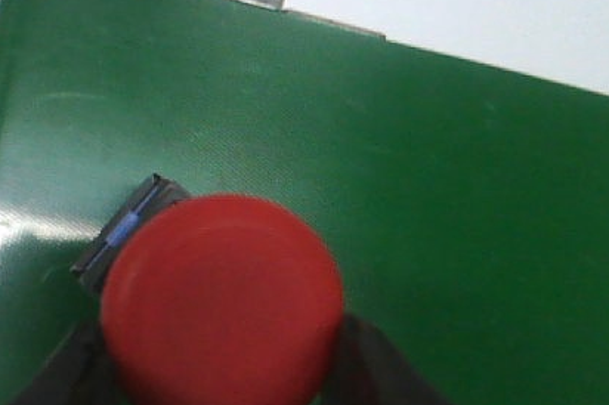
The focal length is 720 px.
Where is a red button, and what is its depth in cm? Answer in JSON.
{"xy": [223, 303], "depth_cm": 11.9}
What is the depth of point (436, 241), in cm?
21.4
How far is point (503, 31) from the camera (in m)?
0.30
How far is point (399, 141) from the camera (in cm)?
21.4
